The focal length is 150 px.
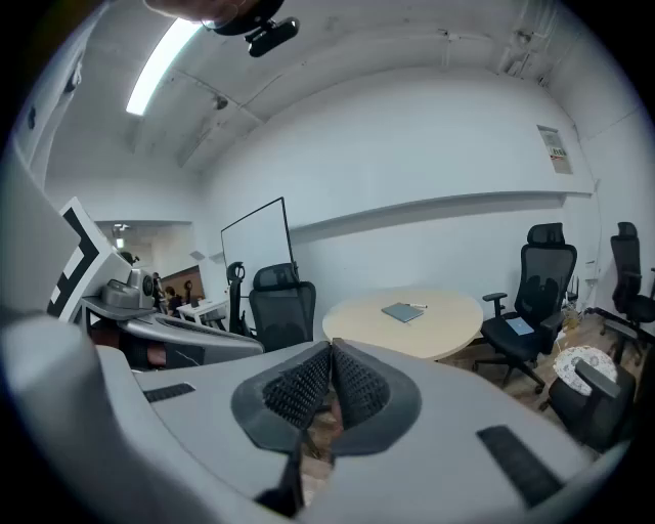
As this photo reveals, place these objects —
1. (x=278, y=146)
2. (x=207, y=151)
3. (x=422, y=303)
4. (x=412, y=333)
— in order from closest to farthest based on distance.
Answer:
(x=412, y=333) → (x=422, y=303) → (x=278, y=146) → (x=207, y=151)

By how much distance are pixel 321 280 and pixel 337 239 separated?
482 millimetres

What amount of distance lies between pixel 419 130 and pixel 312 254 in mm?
1647

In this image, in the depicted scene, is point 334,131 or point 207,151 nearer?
point 334,131

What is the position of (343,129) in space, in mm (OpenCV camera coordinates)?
(136, -1339, 1288)

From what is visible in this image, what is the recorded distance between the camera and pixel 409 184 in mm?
1153

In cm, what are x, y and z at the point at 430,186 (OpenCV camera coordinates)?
(84.2, -62.8, 109.4)

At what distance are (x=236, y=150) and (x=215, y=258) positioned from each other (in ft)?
5.723

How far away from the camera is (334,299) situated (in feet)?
5.483

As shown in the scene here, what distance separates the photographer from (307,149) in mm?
1446

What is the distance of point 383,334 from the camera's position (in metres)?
0.698

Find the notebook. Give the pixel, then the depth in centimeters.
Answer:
[403,312], 85.0 centimeters

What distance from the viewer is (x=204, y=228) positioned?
90.67 inches

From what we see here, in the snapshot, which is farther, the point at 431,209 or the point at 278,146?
the point at 278,146

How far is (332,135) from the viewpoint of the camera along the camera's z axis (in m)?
1.336

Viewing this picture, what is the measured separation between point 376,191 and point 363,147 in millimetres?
465

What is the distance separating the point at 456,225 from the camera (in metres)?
1.162

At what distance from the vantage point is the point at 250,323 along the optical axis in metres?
2.114
